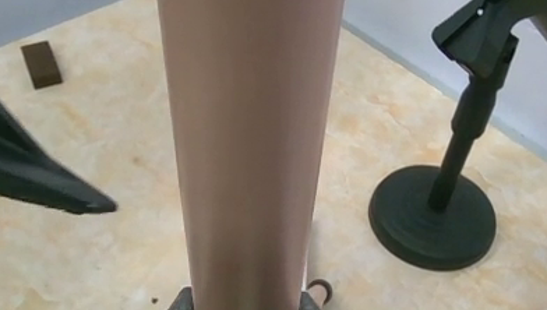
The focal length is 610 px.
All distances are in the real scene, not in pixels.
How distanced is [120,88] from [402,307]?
36.4 centimetres

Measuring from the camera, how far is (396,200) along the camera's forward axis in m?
0.529

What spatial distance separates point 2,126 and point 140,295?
31.2 cm

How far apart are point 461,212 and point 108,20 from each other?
0.458m

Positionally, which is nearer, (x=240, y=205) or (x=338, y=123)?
(x=240, y=205)

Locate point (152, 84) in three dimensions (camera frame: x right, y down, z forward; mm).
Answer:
(-127, -73, 646)

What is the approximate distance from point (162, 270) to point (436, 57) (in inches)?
15.40

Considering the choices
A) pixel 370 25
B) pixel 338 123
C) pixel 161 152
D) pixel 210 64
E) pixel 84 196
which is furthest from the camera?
pixel 370 25

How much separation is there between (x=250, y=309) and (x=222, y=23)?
0.048 meters

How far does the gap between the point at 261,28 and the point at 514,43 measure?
0.369 metres

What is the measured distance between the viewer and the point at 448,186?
495 mm

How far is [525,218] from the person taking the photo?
0.541 meters

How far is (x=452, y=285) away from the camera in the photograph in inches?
19.16

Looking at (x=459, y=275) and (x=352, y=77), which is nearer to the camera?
(x=459, y=275)

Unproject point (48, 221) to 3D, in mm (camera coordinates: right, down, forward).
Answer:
(-193, 57, 511)

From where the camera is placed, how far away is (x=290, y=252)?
9.1 centimetres

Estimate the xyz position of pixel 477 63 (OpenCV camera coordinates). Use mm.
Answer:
(124, -55, 375)

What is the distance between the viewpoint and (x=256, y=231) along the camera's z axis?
85mm

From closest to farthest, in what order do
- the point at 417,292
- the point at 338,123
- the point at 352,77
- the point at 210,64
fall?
the point at 210,64, the point at 417,292, the point at 338,123, the point at 352,77

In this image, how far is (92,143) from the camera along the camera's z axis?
0.579 metres

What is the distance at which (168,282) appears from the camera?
47.3cm

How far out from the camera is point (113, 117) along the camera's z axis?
1.986ft

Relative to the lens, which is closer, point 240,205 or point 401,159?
point 240,205
